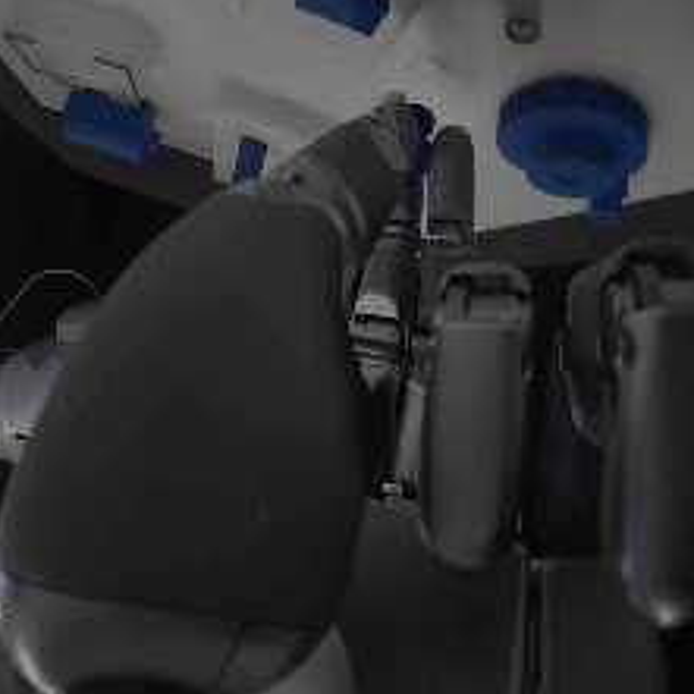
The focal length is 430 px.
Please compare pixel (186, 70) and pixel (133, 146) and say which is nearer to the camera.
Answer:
Pixel (186, 70).
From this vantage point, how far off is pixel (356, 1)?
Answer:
0.086 metres.
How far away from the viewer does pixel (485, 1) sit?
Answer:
0.107 metres.
